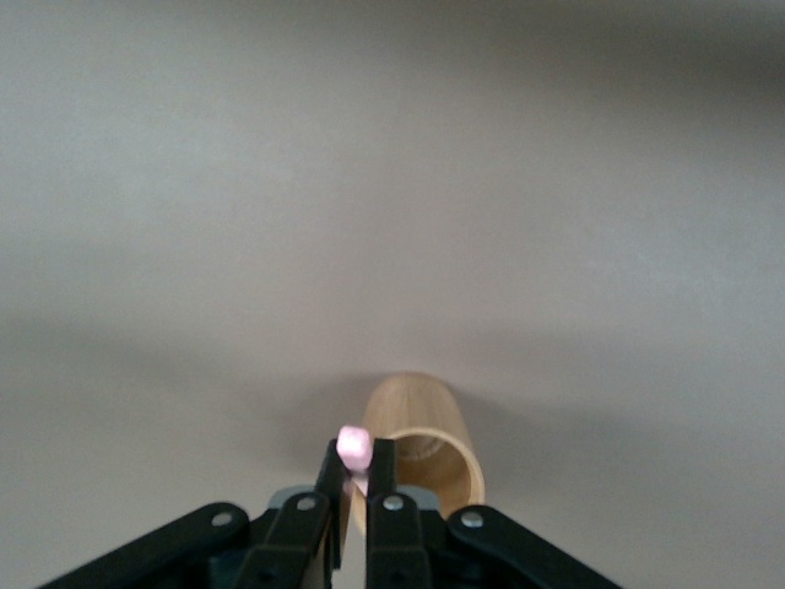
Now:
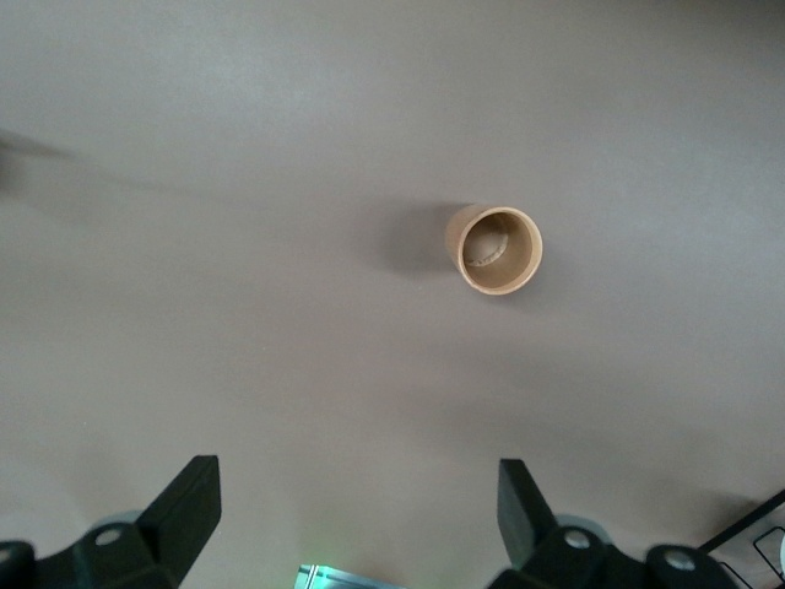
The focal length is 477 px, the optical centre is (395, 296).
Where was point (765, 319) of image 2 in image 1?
out of view
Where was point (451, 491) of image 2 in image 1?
out of view
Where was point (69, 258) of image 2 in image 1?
out of view
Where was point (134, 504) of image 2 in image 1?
out of view
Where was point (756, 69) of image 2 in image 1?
[747, 180]
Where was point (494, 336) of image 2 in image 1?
hidden
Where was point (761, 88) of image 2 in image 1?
[759, 204]
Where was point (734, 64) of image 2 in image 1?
[716, 176]
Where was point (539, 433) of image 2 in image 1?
out of view
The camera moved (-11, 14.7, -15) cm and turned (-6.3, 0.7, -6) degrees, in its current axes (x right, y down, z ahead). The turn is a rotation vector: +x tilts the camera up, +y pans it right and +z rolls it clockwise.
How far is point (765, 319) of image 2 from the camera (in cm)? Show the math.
In image 1: out of view, so can't triangulate
Estimated depth: about 59.0 cm
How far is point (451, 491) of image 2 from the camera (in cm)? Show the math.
In image 1: out of view, so can't triangulate
Estimated depth: about 65.3 cm
